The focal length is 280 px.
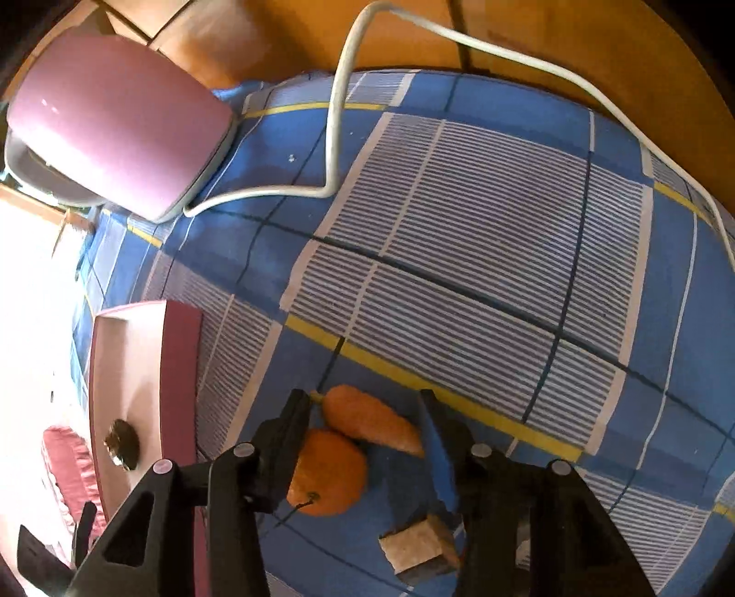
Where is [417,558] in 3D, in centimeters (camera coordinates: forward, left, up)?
(8.0, -2.2, -9.4)

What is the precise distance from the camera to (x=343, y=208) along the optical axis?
0.491 feet

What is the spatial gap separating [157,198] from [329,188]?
7.00 inches

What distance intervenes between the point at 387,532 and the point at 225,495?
93mm

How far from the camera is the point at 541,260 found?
0.11 metres

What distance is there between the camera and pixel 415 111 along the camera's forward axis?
14.8 cm

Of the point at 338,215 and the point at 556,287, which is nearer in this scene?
the point at 556,287

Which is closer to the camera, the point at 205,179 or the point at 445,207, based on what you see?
the point at 445,207

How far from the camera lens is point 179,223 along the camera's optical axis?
21.2cm

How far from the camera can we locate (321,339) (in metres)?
0.14

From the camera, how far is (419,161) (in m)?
0.14

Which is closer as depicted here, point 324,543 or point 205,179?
point 324,543

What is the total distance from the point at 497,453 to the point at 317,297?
4.31 inches

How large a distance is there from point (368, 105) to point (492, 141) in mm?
94

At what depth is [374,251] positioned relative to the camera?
0.14 m

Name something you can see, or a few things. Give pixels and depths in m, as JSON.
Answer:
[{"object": "elongated orange fruit", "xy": [368, 423], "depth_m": 0.111}]

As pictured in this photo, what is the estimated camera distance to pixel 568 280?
0.10 m

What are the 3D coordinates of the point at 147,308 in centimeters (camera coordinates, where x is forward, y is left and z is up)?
(16.9, 16.1, 0.9)
